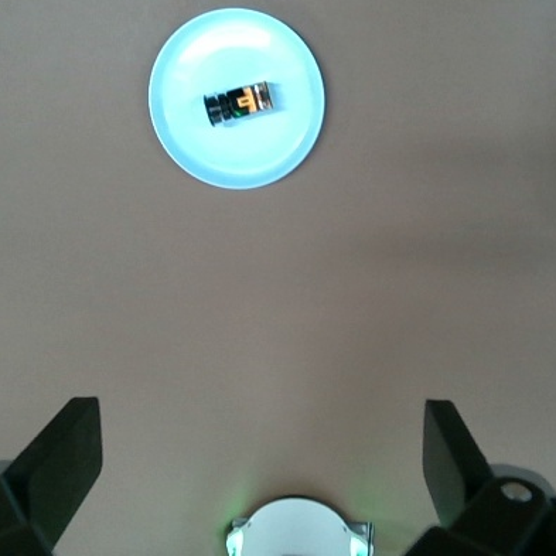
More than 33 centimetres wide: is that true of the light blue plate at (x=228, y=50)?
Nope
